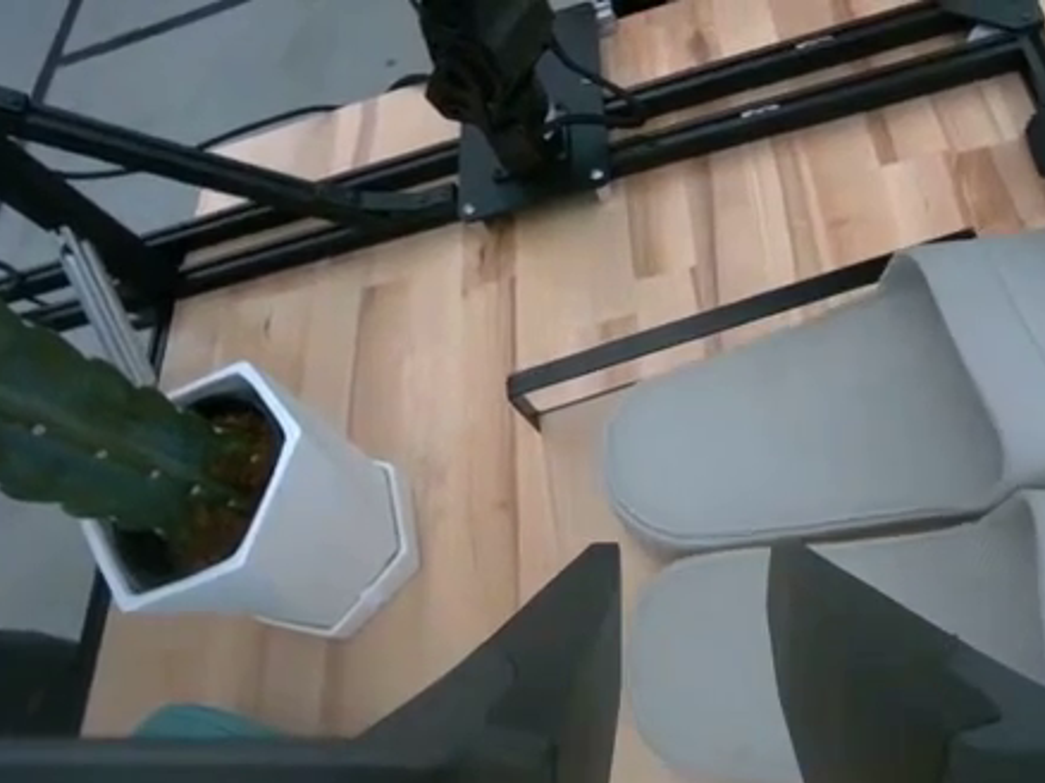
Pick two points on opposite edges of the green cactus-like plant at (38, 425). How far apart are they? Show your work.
True size ≈ 6.7 cm
Edge pixels: (6, 492), (75, 350)
Size in the image = √((75 - 6)² + (492 - 350)²) = 158 px
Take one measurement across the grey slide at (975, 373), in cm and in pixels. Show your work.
True size ≈ 9.5 cm
Edge pixels: (957, 241), (994, 503)
Size in the image = √((994 - 957)² + (503 - 241)²) = 265 px
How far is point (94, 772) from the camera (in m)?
0.034
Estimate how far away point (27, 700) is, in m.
0.570
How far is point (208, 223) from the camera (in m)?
0.718
